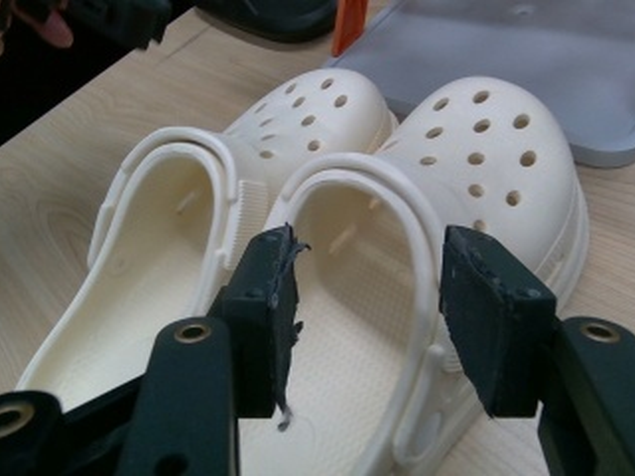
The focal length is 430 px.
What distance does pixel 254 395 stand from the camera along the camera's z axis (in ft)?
0.245

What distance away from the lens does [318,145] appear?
0.225 metres

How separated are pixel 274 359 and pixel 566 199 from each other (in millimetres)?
155

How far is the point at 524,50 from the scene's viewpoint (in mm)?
302

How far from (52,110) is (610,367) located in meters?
0.574

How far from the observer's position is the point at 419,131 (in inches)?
7.90

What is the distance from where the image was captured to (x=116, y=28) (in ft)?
0.732

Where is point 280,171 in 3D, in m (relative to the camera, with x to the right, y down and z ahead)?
(-0.017, -0.032, 0.209)

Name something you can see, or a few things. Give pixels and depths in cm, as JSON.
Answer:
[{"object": "heel strap", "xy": [429, 221], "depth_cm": 13.0}]

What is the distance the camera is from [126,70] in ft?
1.632

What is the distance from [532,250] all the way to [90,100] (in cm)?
48.1

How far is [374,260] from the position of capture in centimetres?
20.1

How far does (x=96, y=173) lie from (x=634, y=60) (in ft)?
1.367

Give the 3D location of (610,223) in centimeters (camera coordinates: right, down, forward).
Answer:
(15.1, -0.8, 21.5)

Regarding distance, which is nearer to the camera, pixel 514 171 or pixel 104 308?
pixel 514 171

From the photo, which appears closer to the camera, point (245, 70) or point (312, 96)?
point (312, 96)

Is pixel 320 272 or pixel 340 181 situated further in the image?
pixel 320 272

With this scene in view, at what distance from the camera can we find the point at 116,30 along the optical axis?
0.734 ft
